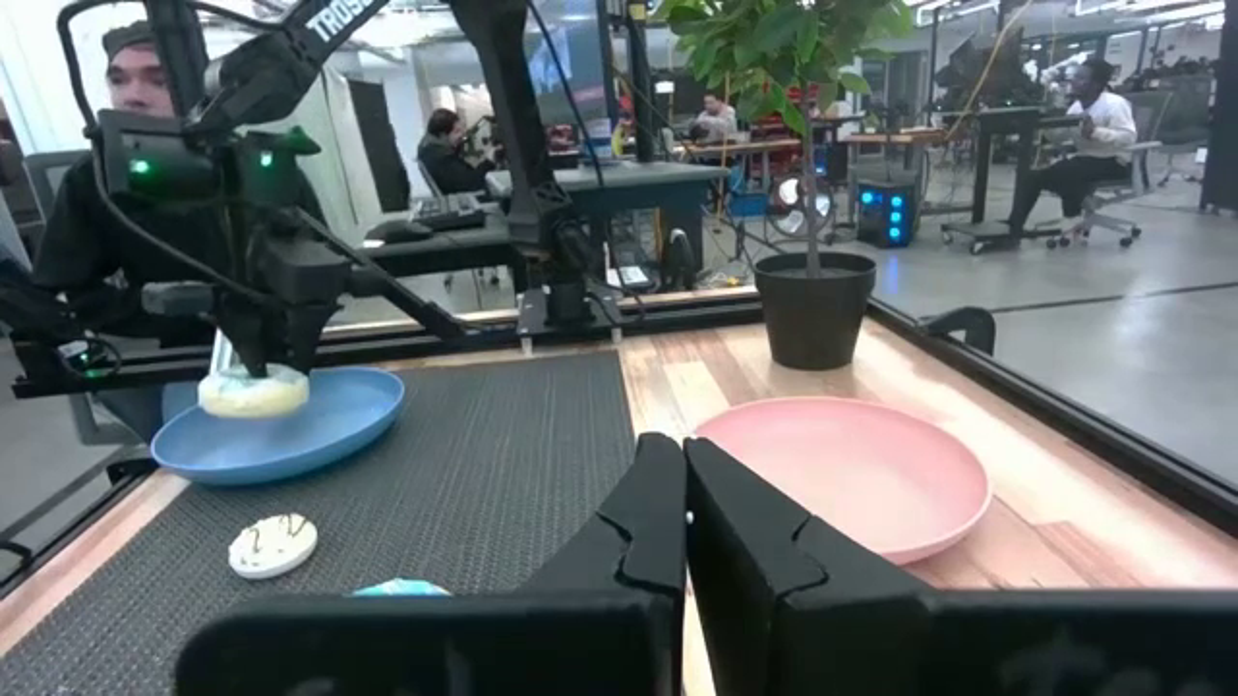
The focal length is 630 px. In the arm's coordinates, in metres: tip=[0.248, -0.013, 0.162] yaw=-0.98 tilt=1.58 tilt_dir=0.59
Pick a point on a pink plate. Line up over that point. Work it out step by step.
Pink plate: at (850, 464)
Spot straight below the gripper: below the picture
Offset right in the picture ≈ 0.147 m
Offset up in the picture ≈ 0.293 m
Picture right, in the arm's axes = (cos(yaw), sin(yaw)) = (cos(-0.98), sin(-0.98)) = (0.557, -0.830)
Picture up, in the arm's axes = (-sin(yaw), cos(yaw)) = (0.830, 0.557)
Move = offset right × picture right + offset up × picture up = 0.147 × (0.557, -0.830) + 0.293 × (0.830, 0.557) = (0.325, 0.041) m
Target = tip + move = (0.248, -0.013) + (0.325, 0.041) = (0.573, 0.028) m
Length of the move = √(0.325² + 0.041²) = 0.328 m
Lined up before the move (within 0.02 m)? 0.328 ≥ 0.02, so no
